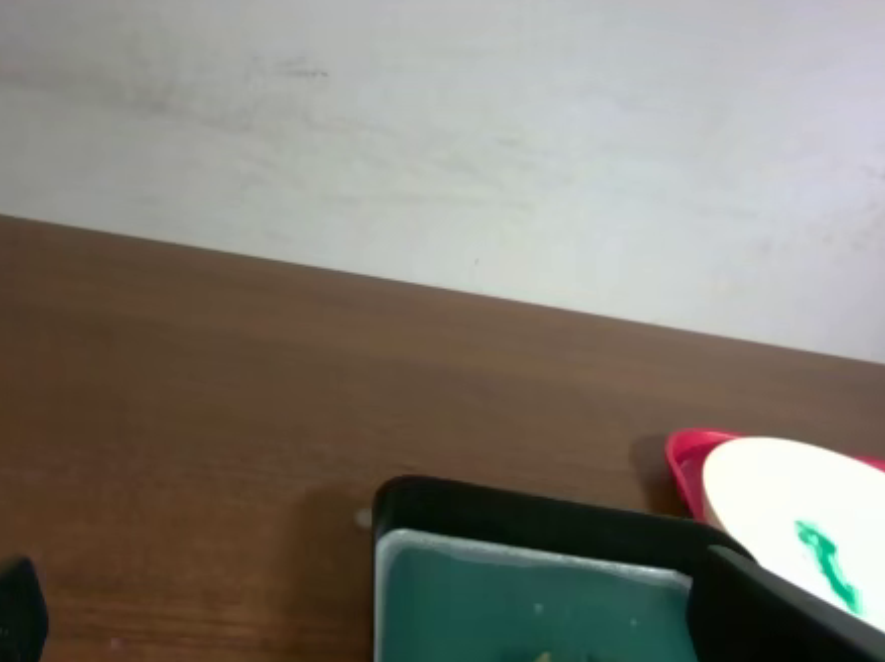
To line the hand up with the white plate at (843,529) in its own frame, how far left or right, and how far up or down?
Right 30.0 cm and down 20.9 cm

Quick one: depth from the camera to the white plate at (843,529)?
41.3 cm

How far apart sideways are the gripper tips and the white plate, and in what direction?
Right 30.0 cm

